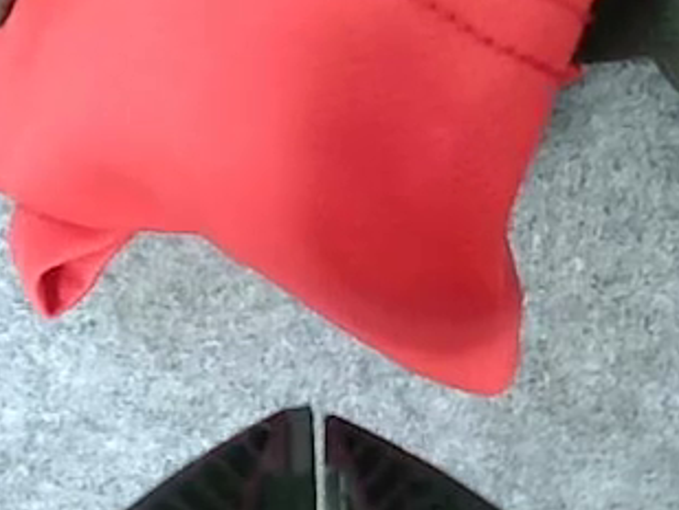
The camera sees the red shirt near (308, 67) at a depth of 118 mm.
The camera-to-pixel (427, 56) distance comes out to 111 mm.
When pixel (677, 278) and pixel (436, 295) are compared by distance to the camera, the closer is pixel (436, 295).
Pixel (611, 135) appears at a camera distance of 196 mm.
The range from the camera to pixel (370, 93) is 115 mm.
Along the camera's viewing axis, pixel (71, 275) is 184 mm out.
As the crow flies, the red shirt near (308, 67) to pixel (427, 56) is 15 mm.
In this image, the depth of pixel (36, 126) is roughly 152 mm.
